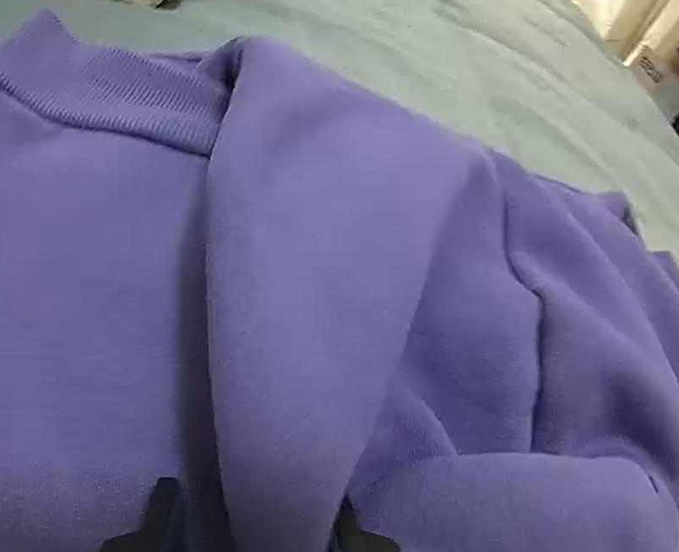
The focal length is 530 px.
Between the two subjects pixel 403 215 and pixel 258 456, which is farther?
pixel 403 215

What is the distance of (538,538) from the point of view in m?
0.100

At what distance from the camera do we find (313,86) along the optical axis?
0.187 meters

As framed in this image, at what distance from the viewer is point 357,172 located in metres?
0.163

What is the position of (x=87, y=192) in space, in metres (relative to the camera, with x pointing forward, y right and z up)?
(0.152, -0.078, 0.029)

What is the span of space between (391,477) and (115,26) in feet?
0.945

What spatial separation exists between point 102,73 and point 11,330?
0.118 m

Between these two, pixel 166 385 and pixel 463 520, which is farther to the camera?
pixel 166 385

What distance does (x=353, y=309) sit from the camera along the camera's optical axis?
0.125 metres

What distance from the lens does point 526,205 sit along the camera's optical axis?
20.5cm

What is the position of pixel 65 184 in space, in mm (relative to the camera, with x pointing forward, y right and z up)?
(151, -86, 32)

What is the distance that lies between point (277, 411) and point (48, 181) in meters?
0.111

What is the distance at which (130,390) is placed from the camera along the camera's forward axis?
0.122 meters

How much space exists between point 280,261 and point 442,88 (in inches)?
12.04

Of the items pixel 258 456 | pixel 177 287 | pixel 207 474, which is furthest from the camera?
pixel 177 287

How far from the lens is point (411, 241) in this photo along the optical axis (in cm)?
14.9

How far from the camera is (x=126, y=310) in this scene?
134 mm

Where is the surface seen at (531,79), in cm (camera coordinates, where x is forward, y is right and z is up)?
(50.0, 20.5, 20.8)

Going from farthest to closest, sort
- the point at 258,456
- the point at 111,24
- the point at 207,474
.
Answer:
the point at 111,24, the point at 207,474, the point at 258,456

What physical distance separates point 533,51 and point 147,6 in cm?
46.0

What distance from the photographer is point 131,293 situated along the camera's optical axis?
13.8 cm

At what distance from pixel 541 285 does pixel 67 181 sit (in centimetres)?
16.1

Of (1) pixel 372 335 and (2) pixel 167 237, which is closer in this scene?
(1) pixel 372 335
